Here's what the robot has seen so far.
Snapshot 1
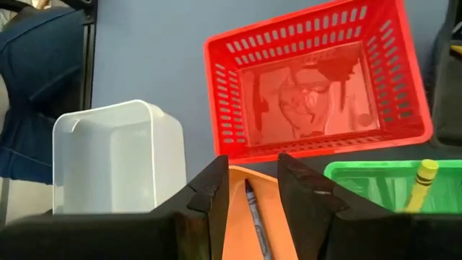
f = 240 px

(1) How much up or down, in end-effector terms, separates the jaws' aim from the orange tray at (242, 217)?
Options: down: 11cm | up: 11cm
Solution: down: 11cm
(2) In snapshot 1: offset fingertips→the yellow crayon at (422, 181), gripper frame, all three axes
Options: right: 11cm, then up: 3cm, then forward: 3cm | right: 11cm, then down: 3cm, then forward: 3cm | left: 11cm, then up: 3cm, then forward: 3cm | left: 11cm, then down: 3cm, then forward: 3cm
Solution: right: 11cm, then down: 3cm, then forward: 3cm
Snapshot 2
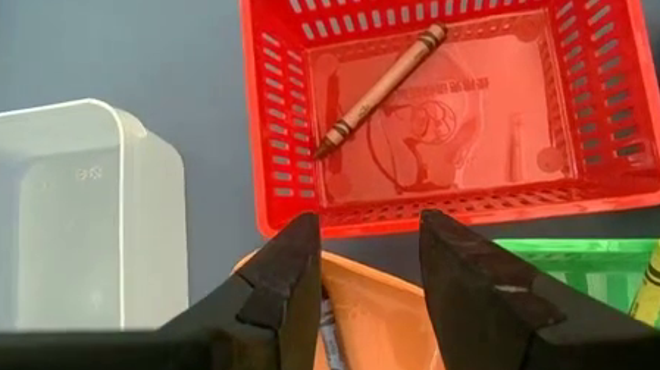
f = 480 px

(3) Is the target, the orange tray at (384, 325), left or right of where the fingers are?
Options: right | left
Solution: right
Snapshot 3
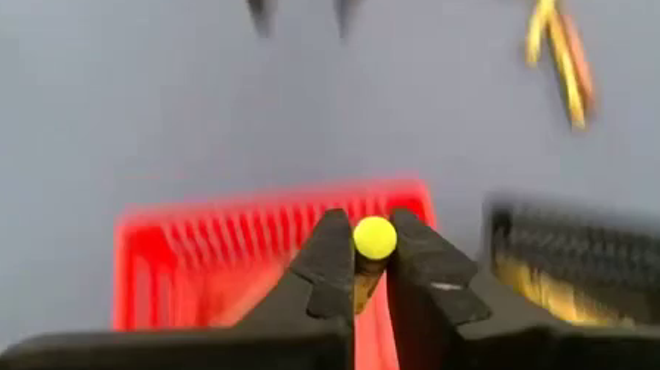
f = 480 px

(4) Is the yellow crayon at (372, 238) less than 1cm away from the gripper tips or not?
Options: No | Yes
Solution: No
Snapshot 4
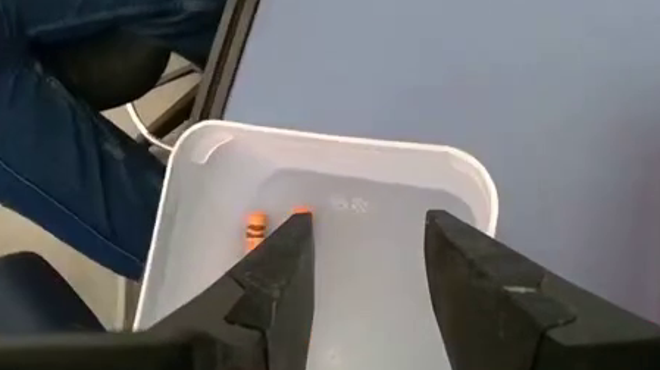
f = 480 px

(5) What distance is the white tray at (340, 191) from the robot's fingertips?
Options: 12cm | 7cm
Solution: 12cm
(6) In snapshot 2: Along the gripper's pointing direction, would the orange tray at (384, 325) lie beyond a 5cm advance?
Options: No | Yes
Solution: Yes
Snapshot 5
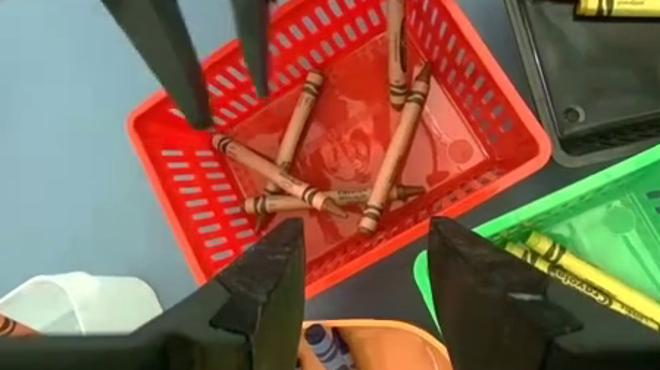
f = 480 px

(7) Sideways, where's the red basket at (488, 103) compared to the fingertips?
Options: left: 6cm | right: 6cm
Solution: right: 6cm
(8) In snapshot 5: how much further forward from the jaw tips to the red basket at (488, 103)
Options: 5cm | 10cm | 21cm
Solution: 10cm
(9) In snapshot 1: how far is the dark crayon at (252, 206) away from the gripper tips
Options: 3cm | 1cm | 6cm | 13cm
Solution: 13cm
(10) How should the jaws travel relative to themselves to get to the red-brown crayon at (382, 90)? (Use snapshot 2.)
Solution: right: 2cm, then up: 0cm, then forward: 14cm
